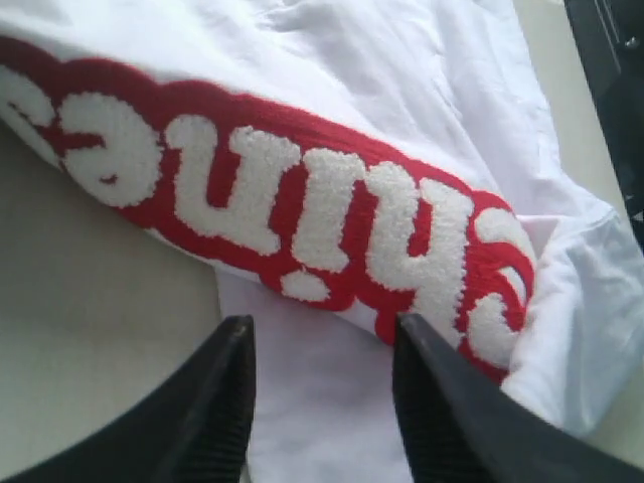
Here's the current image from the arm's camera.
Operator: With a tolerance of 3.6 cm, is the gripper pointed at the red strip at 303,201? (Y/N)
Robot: Y.
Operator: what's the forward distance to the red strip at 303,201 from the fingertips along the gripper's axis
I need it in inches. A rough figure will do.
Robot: 3 in in the pointing direction.
